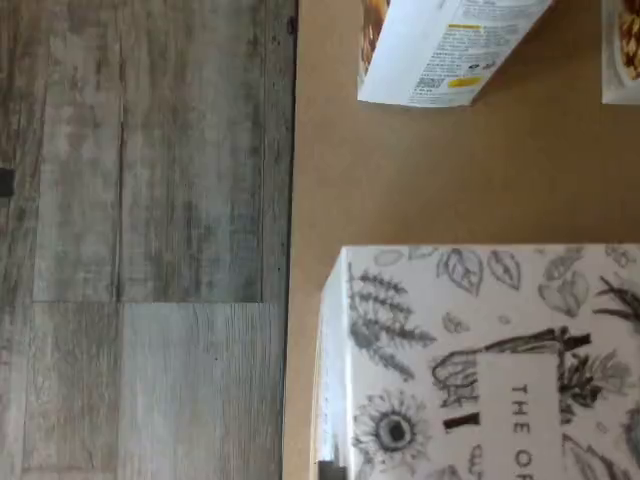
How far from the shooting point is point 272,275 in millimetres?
371

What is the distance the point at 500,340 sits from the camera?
0.113 m

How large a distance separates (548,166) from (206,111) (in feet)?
0.680

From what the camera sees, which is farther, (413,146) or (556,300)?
(413,146)

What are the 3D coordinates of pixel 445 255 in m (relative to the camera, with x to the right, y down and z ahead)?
(0.023, 0.001, 0.116)

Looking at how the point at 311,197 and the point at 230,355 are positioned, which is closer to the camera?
the point at 311,197

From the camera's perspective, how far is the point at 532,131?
0.311 m

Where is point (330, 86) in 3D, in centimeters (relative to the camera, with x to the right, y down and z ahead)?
(0.1, -8.4, 31.0)

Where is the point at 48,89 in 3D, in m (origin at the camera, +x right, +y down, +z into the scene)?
(-0.174, -0.100, 0.377)

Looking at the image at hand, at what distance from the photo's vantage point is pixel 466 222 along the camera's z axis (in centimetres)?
30.4

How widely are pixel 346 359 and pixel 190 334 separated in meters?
0.265

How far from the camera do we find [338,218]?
11.91 inches

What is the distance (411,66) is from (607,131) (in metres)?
0.121

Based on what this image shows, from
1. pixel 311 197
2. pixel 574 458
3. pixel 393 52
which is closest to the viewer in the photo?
pixel 574 458

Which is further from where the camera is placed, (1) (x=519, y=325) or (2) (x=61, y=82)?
(2) (x=61, y=82)

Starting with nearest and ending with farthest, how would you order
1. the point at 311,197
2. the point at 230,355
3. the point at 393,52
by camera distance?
the point at 393,52
the point at 311,197
the point at 230,355

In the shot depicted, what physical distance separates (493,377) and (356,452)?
2.9cm

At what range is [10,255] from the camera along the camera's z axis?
1.191 ft

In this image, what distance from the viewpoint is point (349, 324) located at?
4.53 inches

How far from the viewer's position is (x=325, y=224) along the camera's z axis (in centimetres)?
30.2

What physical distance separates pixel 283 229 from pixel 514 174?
0.142 meters

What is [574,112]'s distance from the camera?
31.3cm

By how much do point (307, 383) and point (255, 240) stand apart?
0.113 meters
